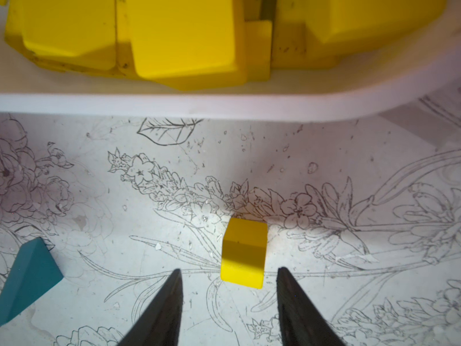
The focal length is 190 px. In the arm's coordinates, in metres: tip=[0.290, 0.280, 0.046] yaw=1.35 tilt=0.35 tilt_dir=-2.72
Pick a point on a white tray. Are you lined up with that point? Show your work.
White tray: at (227, 105)
Going straight down, the gripper lands at: (235, 263)
Error right in the picture ≈ 0.005 m, ignoring height (the point only appears left of the landing spot because of the viewpoint)
Error up in the picture ≈ 0.073 m
Picture right, in the arm's axes = (cos(yaw), sin(yaw)) = (cos(1.35), sin(1.35)) = (0.219, 0.976)
Picture up, in the arm's axes = (-sin(yaw), cos(yaw)) = (-0.976, 0.219)
Move = error right * picture right + error up * picture up = 0.005 * (0.219, 0.976) + 0.073 * (-0.976, 0.219) = (-0.070, 0.021) m
Target = tip + move = (0.290, 0.280) + (-0.070, 0.021) = (0.220, 0.301) m
Distance to move = sqrt((-0.070)^2 + 0.021^2) = 0.073 m
Lined up (within 0.02 m)? 0.073 >= 0.02, so no
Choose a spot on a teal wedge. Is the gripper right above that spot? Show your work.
Teal wedge: at (24, 278)
Going straight down, the gripper lands at: (235, 263)
Error right in the picture ≈ -0.170 m
Error up in the picture ≈ -0.043 m
Picture right, in the arm's axes = (cos(yaw), sin(yaw)) = (cos(1.35), sin(1.35)) = (0.219, 0.976)
Picture up, in the arm's axes = (-sin(yaw), cos(yaw)) = (-0.976, 0.219)
Move = error right * picture right + error up * picture up = -0.170 * (0.219, 0.976) + (-0.043) * (-0.976, 0.219) = (0.005, -0.175) m
Target = tip + move = (0.290, 0.280) + (0.005, -0.175) = (0.295, 0.105) m
Distance to move = sqrt(0.005^2 + (-0.175)^2) = 0.175 m
Lined up (within 0.02 m)? 0.175 >= 0.02, so no
